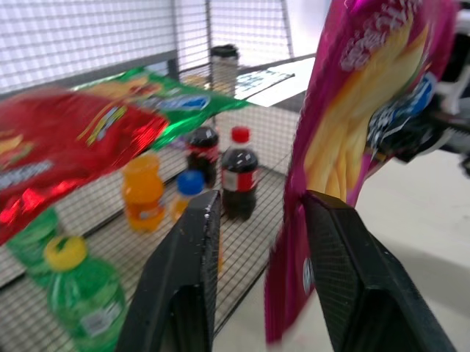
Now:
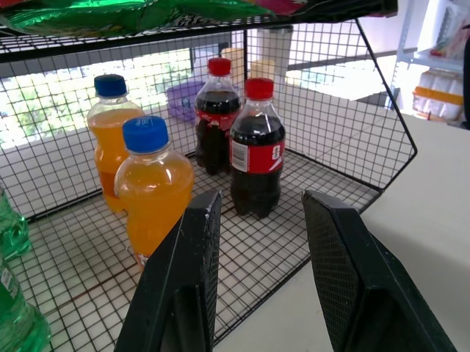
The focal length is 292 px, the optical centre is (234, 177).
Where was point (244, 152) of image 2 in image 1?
[233, 178]
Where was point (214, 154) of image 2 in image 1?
[202, 176]
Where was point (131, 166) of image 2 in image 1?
[177, 203]
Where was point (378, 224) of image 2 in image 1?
hidden
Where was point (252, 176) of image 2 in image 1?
[239, 193]
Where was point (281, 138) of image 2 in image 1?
[256, 166]
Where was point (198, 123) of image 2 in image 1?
[189, 154]
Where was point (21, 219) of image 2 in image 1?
hidden
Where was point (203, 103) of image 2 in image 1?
[192, 140]
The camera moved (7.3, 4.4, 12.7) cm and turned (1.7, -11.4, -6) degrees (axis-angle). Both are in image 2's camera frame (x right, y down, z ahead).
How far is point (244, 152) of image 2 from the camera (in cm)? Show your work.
Same point in image 1: (233, 178)
Lens distortion: small
With the camera's turn undone = (233, 178) rotated by (-1.7, 11.4, 6) degrees = (291, 190)
Parallax in x = 291 - 244 = 47 px
Pixels from centre = 291 - 234 = 57 px
Depth = (focal length * move right - pixels from centre * move ahead) / parallax = (292 * 7.3 - 57 * 12.7) / 47 = (2131.6 - 723.9) / 47 = 1407.7 / 47 = 30.0 cm
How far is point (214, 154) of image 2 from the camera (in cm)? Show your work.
Same point in image 1: (202, 176)
Lens distortion: small
With the camera's turn undone = (202, 176) rotated by (-1.7, 11.4, 6) degrees = (260, 184)
Parallax in x = 260 - 214 = 46 px
Pixels from centre = 260 - 234 = 26 px
Depth = (focal length * move right - pixels from centre * move ahead) / parallax = (292 * 7.3 - 26 * 12.7) / 46 = (2131.6 - 330.2) / 46 = 1801.4 / 46 = 39.2 cm
